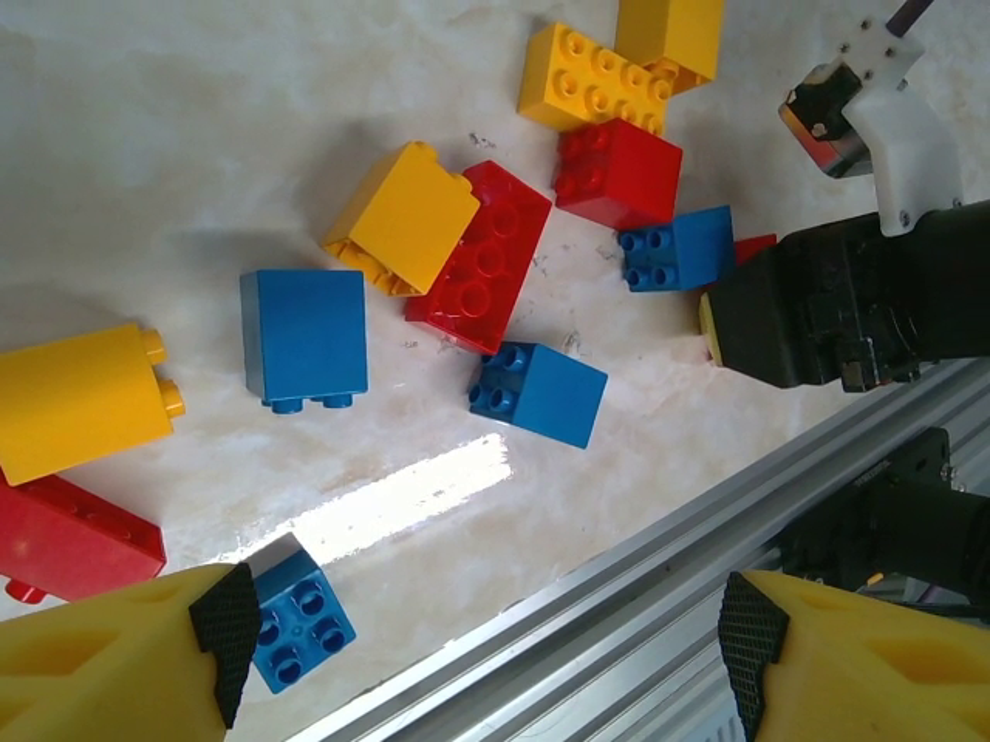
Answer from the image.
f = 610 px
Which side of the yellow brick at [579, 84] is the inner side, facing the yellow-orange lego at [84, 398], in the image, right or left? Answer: left
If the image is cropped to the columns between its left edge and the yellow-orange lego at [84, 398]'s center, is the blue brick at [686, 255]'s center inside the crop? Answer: no
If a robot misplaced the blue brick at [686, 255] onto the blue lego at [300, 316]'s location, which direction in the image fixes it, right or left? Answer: right
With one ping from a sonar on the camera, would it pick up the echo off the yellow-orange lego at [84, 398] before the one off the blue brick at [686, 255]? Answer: yes
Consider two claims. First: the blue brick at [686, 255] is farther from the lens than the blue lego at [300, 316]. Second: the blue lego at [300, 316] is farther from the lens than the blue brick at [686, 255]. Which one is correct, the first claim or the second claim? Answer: the first claim
